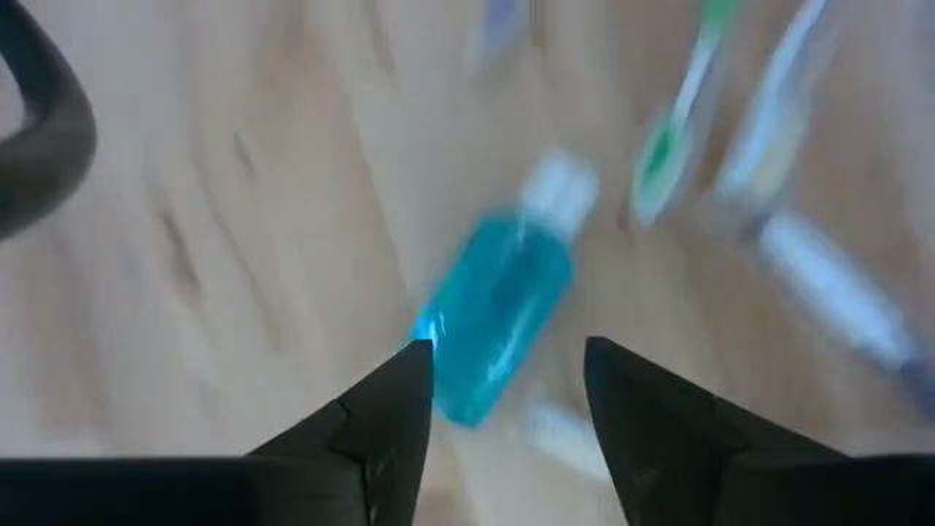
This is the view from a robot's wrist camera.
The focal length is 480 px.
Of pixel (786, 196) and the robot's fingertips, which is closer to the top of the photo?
Pixel (786, 196)
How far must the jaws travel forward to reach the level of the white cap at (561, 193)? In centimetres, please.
6.7 centimetres
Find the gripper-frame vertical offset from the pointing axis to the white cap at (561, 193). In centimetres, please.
Up by 2.3 centimetres
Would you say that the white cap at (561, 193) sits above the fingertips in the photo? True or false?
True
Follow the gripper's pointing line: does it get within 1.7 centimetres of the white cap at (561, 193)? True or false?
False
